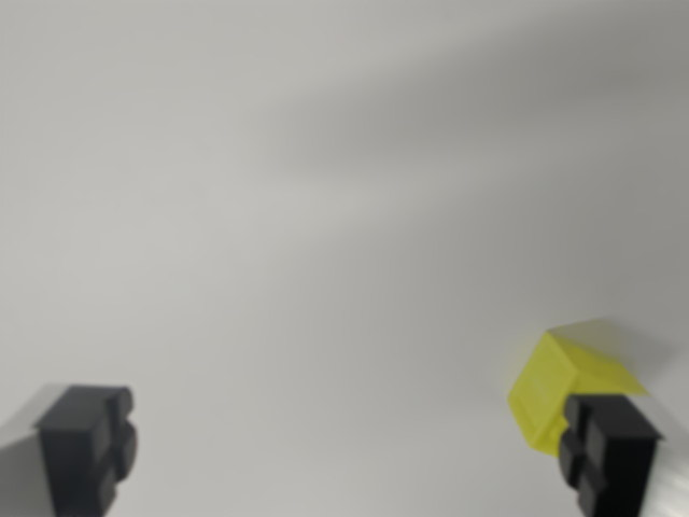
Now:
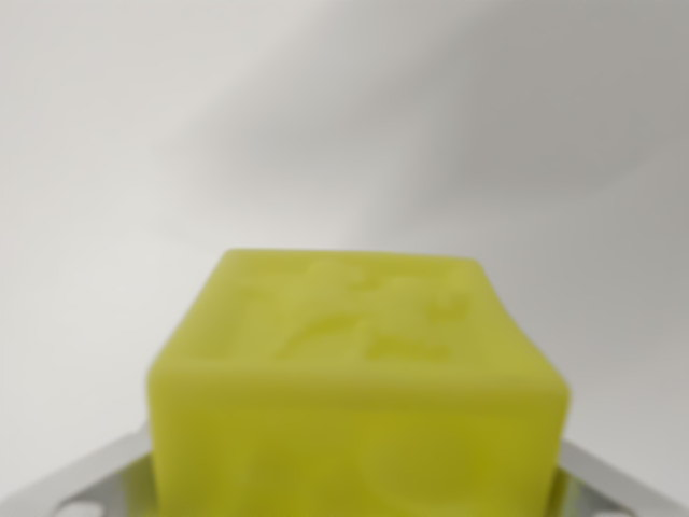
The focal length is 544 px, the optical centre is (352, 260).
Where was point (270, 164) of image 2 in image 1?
[537, 313]
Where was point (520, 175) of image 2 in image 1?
[671, 369]
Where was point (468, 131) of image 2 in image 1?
[655, 337]
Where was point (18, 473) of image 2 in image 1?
[285, 434]
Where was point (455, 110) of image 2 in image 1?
[653, 323]
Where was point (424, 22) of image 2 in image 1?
[659, 274]
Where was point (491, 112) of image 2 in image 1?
[672, 331]
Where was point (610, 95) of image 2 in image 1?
out of view
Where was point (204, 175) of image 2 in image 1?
[497, 305]
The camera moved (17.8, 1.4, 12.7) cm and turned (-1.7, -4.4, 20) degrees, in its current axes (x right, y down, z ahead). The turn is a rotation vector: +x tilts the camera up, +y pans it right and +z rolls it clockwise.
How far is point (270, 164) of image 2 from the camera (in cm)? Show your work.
Same point in image 1: (537, 313)
Lens distortion: small
Corrected for the turn = (537, 313) rotated by (1.7, 4.4, -20) degrees = (588, 223)
Shift in x = 588 − 270 = 318 px
Pixels from centre = 588 − 352 = 236 px
Depth = (focal length × move right − pixels from centre × move ahead) / shift = (544 × 17.8 − 236 × 12.7) / 318 = (9683.2 − 2997.2) / 318 = 6686 / 318 = 21.0 cm
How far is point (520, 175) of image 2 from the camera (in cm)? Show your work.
Same point in image 1: (671, 369)
Lens distortion: small
Corrected for the turn = (671, 369) rotated by (1.7, 4.4, -20) degrees = (745, 229)
Shift in x = 745 − 520 = 225 px
Pixels from centre = 745 − 352 = 393 px
Depth = (focal length × move right − pixels from centre × move ahead) / shift = (544 × 17.8 − 393 × 12.7) / 225 = (9683.2 − 4991.1) / 225 = 4692.1 / 225 = 20.9 cm
